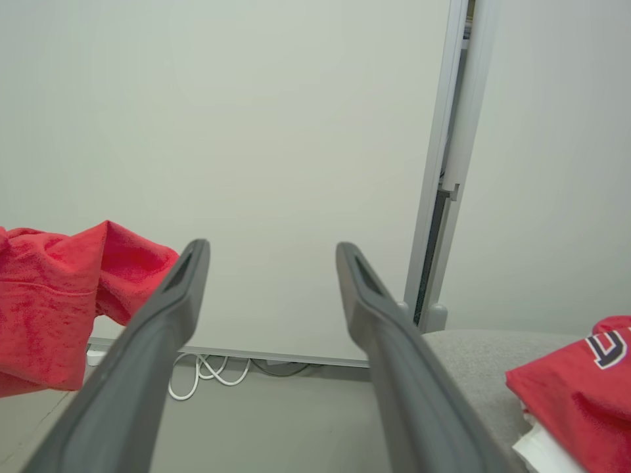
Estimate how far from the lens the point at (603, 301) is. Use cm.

That's 73.3 centimetres.

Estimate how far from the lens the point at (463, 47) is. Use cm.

That's 57.7 centimetres.

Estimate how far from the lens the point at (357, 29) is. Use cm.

That's 55.4 centimetres.

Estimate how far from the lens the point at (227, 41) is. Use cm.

That's 55.0 centimetres.

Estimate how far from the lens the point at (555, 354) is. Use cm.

That's 28.9 centimetres.

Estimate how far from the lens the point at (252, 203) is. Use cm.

That's 64.8 centimetres.

